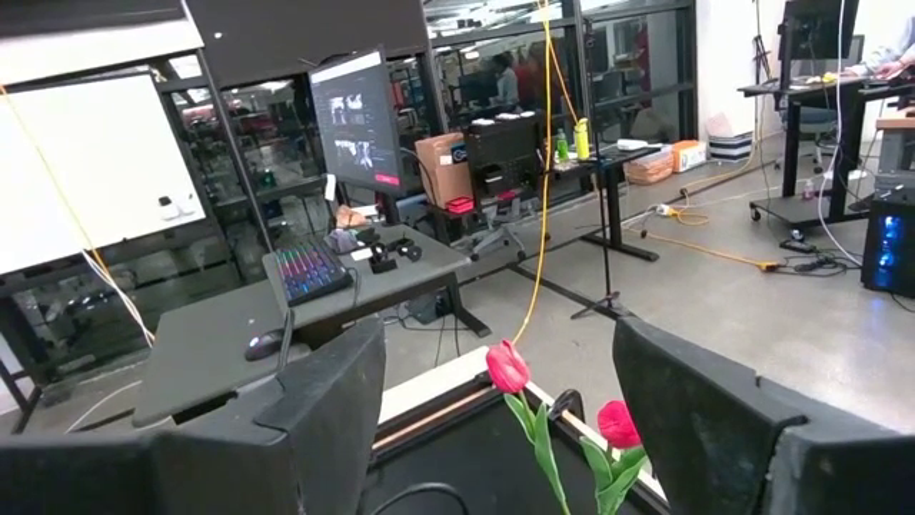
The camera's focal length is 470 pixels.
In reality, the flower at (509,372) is 0.03 meters wide.
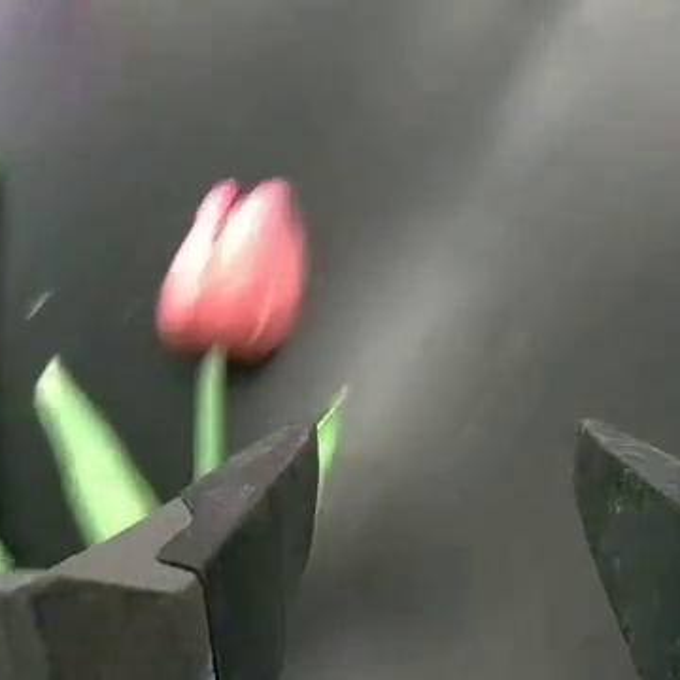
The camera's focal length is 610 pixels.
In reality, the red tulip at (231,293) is 0.03 meters wide.
